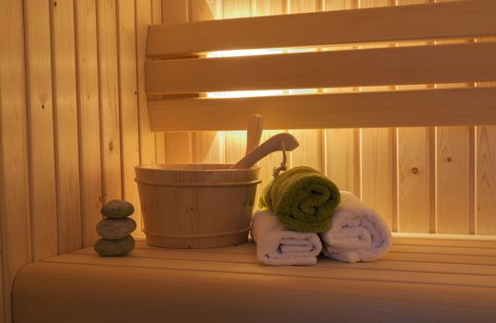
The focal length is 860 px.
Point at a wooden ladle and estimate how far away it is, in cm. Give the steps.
Position in the image: (267, 149)
Opposite edges: (230, 167), (293, 137)
Span in the image = √((293 − 230)² + (167 − 137)²) = 70 px
Physical span ≈ 15.3 cm
Distance from the camera = focal length × physical span ÷ span in the image = 860 × 15.3 ÷ 70 = 188.0 cm
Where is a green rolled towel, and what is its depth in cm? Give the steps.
Position in the image: (301, 199)
Opposite edges: (264, 189), (335, 208)
Span in the image = √((335 − 264)² + (208 − 189)²) = 73 px
Physical span ≈ 14.5 cm
Distance from the camera = focal length × physical span ÷ span in the image = 860 × 14.5 ÷ 73 = 170.8 cm
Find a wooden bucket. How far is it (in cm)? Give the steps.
Position in the image: (196, 204)
Opposite edges: (141, 204), (253, 205)
Span in the image = √((253 − 141)² + (205 − 204)²) = 112 px
Physical span ≈ 23.7 cm
Distance from the camera = focal length × physical span ÷ span in the image = 860 × 23.7 ÷ 112 = 182.0 cm
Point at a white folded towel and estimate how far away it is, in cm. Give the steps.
Position in the image: (282, 242)
Opposite edges: (252, 226), (316, 259)
Span in the image = √((316 − 252)² + (259 − 226)²) = 72 px
Physical span ≈ 14.3 cm
Distance from the camera = focal length × physical span ÷ span in the image = 860 × 14.3 ÷ 72 = 170.8 cm
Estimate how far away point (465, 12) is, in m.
1.954
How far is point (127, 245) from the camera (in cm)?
178.9
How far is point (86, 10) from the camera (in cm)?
190.5
